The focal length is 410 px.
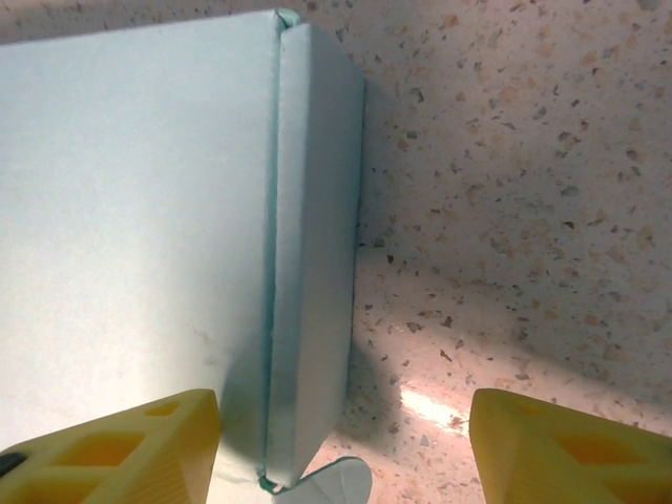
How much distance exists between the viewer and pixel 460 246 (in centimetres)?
11.3

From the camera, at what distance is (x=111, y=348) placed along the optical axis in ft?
0.358

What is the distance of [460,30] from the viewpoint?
0.105 metres

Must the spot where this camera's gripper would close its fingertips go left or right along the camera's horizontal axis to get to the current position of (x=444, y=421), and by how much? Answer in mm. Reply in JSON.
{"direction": "right", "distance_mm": 30}

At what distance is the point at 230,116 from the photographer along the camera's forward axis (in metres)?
0.089

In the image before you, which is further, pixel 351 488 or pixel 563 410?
pixel 351 488

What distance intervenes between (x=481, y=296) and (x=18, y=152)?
0.137 m

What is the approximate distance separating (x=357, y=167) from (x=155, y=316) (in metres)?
0.067

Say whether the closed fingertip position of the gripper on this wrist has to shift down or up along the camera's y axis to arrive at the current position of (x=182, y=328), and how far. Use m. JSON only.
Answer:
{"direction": "up", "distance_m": 0.017}

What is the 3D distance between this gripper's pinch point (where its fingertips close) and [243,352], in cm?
2.6

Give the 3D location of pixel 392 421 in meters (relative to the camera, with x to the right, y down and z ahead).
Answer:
(0.017, 0.052, 0.128)

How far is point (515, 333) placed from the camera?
0.110 m

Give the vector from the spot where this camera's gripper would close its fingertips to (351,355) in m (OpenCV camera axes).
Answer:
(0.003, -0.003, 0.037)

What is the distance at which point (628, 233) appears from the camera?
9.7cm

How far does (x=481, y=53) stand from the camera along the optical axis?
0.104m

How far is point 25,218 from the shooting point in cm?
11.8

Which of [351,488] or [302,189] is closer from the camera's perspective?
[302,189]

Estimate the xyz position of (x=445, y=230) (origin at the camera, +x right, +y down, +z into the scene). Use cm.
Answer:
(3.0, -0.7, 11.4)

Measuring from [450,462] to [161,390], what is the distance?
0.086 meters

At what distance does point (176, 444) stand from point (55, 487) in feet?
0.059

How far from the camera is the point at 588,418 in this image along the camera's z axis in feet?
0.240

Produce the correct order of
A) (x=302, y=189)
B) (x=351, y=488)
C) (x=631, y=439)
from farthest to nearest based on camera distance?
(x=351, y=488) → (x=302, y=189) → (x=631, y=439)

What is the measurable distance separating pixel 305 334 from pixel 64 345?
2.93 inches

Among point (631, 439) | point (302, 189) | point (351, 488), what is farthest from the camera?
point (351, 488)

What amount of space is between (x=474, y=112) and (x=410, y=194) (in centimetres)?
2.7

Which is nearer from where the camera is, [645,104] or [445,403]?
[645,104]

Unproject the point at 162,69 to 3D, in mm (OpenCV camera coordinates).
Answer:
(-41, -43, 95)
